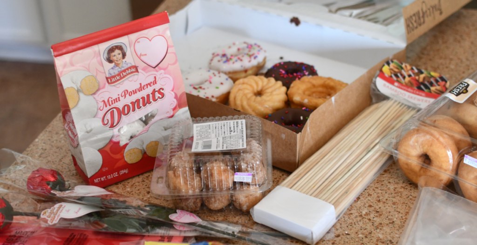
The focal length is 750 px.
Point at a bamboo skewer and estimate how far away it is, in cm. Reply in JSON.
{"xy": [350, 157], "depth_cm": 100.1}
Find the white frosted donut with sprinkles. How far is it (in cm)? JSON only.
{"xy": [238, 60], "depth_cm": 131.8}
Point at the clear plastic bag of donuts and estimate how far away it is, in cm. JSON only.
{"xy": [214, 164], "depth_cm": 91.8}
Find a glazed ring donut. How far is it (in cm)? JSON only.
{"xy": [427, 155], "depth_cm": 96.0}
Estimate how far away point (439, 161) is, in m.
0.945
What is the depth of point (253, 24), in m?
1.439
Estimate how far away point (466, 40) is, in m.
1.376
